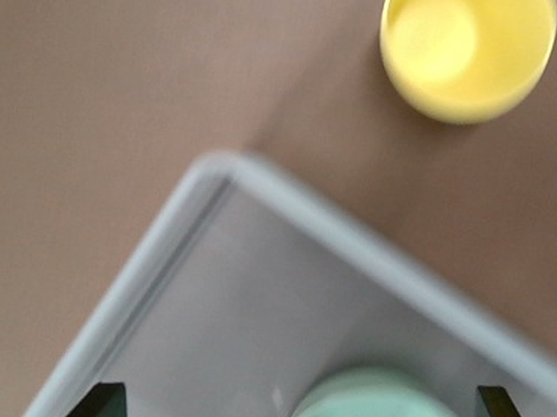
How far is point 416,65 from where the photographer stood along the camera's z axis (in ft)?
1.02

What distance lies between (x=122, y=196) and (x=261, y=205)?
78 mm

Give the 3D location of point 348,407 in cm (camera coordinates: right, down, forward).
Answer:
(4.2, 11.9, 35.8)

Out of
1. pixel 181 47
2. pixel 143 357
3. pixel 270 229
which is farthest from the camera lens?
pixel 143 357

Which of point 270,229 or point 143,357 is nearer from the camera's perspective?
point 270,229

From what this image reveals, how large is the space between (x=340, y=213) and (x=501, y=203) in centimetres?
9.4

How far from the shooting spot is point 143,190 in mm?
340

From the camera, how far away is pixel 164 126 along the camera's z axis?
330mm

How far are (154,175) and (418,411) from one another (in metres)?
0.21

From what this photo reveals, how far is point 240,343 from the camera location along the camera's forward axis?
0.36 metres

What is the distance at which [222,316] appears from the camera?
359 millimetres

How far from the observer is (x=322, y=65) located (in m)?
0.32

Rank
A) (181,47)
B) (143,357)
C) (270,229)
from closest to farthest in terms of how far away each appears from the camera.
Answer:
(181,47) < (270,229) < (143,357)

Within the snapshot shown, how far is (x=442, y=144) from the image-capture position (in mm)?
324

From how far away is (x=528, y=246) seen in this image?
0.34 meters

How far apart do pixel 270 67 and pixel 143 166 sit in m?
0.09

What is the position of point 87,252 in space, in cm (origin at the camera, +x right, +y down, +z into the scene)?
(-10.9, 2.5, 35.2)

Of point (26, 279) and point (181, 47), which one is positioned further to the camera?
point (26, 279)

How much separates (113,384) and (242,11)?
0.22m

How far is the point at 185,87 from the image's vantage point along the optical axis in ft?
1.06

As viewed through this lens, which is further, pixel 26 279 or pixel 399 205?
pixel 26 279

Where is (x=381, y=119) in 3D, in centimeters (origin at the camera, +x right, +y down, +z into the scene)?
(5.8, -5.0, 32.2)

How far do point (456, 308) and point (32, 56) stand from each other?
279mm
